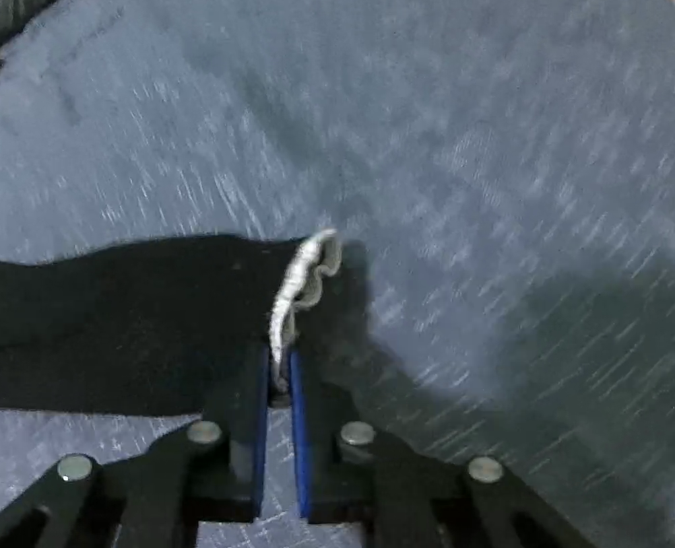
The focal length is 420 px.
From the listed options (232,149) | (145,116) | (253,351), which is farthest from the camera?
(145,116)

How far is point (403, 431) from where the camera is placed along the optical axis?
14.7 centimetres

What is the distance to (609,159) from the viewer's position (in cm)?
16.0

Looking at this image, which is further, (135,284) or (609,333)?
(135,284)

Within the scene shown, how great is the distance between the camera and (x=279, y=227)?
201 millimetres

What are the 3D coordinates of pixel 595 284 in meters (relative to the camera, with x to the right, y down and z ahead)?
(0.105, 0.006, 0.144)

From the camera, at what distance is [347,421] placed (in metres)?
0.089

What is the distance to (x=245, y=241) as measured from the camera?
192 mm

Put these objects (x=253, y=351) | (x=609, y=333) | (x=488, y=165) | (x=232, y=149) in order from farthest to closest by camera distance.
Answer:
(x=232, y=149)
(x=488, y=165)
(x=609, y=333)
(x=253, y=351)

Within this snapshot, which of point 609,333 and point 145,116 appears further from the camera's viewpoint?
point 145,116

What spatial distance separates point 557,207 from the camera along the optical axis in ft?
0.528

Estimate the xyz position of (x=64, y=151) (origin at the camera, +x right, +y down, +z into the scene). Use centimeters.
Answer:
(-25.3, -11.3, 31.2)

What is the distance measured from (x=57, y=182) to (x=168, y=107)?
125 mm

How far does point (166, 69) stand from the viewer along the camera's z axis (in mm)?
307

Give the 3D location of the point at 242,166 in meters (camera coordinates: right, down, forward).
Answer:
(-0.054, -0.061, 0.226)

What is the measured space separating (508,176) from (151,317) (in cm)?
18.3

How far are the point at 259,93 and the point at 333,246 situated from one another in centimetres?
14.5

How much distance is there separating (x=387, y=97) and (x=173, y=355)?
175 millimetres

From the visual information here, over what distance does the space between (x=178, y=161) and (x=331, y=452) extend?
0.733ft

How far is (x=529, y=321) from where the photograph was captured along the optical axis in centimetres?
14.8

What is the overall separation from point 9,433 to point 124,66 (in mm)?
356

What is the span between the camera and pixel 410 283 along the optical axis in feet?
0.559
